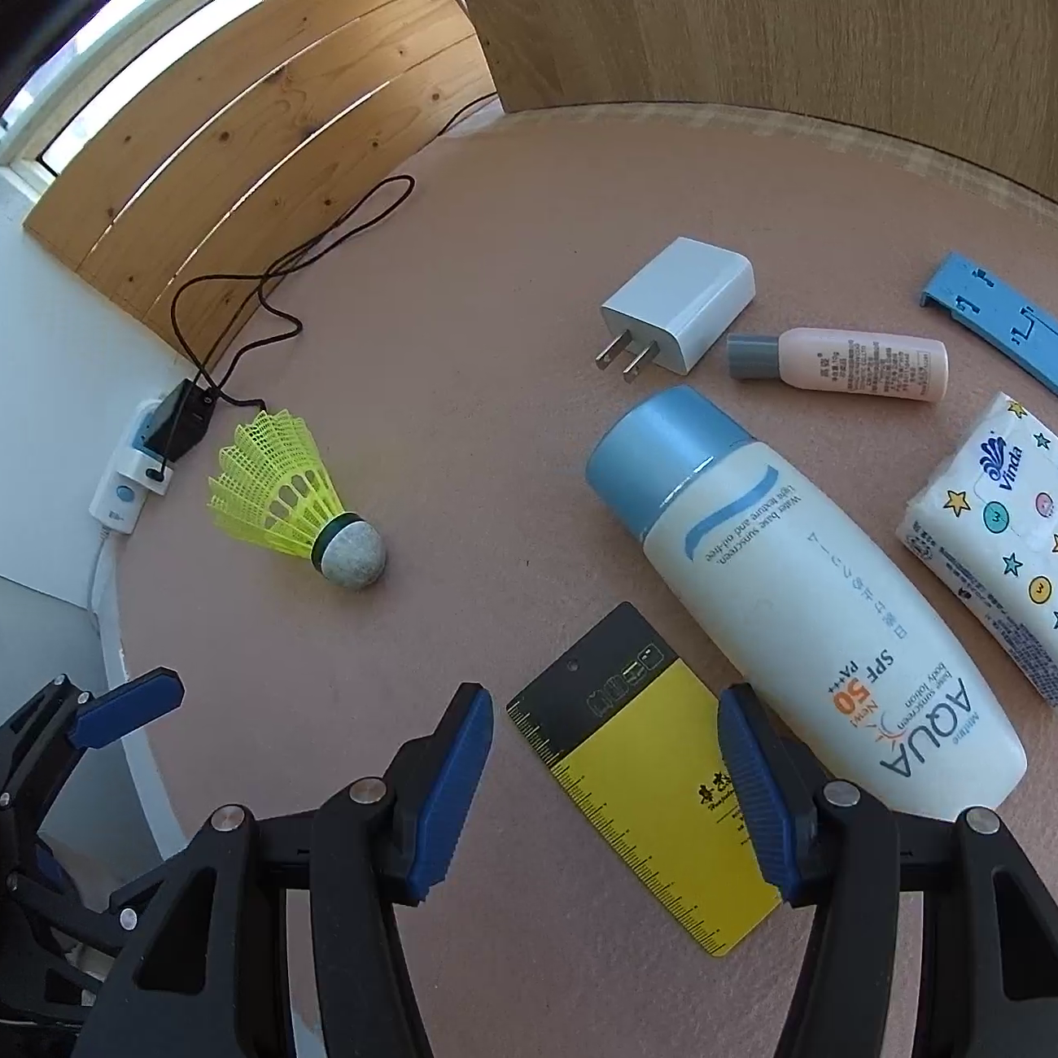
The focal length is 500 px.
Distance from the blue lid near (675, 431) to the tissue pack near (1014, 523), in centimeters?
~9.1 cm
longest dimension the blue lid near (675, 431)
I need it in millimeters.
~40 mm
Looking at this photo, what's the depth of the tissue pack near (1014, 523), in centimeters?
~9.1 cm
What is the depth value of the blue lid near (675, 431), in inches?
~5.0 in
